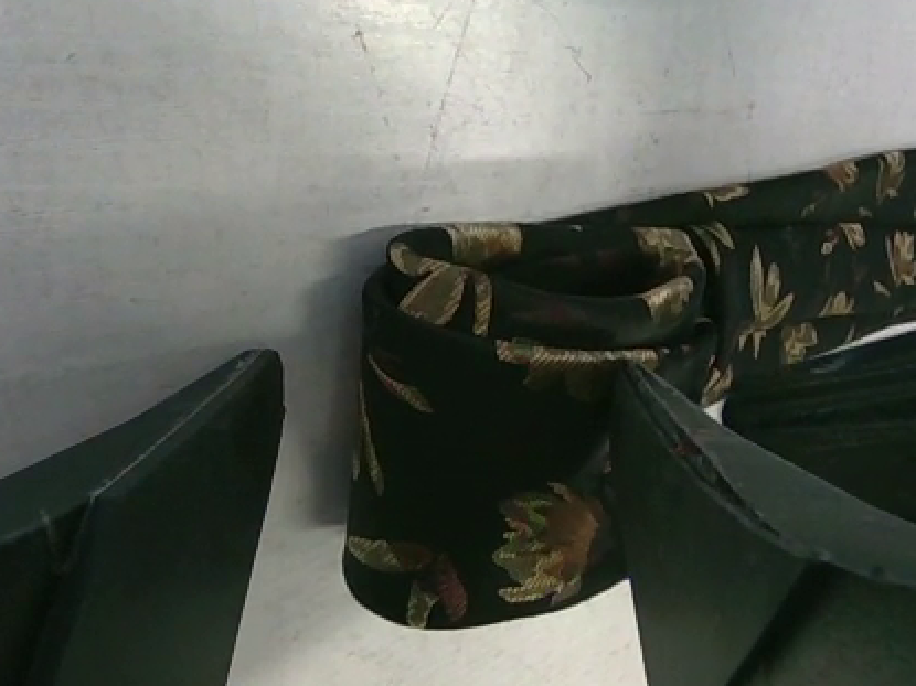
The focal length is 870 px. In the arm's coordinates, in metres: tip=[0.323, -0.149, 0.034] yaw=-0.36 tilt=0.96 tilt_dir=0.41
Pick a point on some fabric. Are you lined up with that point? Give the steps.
Fabric: at (502, 327)
Going straight down, the gripper lands at: (440, 376)
Offset right in the image ≈ 0.006 m
Offset up in the image ≈ 0.010 m
Image right, in the arm's axes = (cos(yaw), sin(yaw)) = (cos(-0.36), sin(-0.36)) = (0.936, -0.352)
Image up, in the arm's axes = (-sin(yaw), cos(yaw)) = (0.352, 0.936)
Move = offset right × image right + offset up × image up = 0.006 × (0.936, -0.352) + 0.010 × (0.352, 0.936) = (0.009, 0.007) m
New position = tip + move = (0.323, -0.149) + (0.009, 0.007) = (0.332, -0.142) m
Distance to move = √(0.009² + 0.007²) = 0.011 m
Lined up (within 0.02 m)? 0.011 < 0.02, so yes
